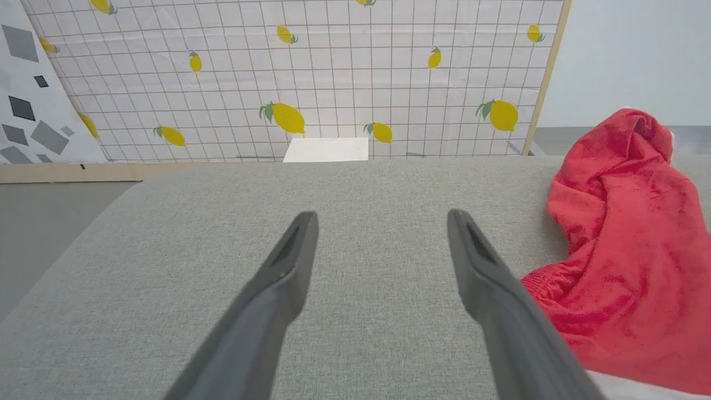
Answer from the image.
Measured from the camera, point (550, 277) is 21.1 cm away.
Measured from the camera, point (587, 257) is 21.5 cm away.
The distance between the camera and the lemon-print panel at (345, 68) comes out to 81.9 cm.
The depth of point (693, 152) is 112.3 cm.
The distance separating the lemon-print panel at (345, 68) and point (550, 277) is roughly 73.5 cm.
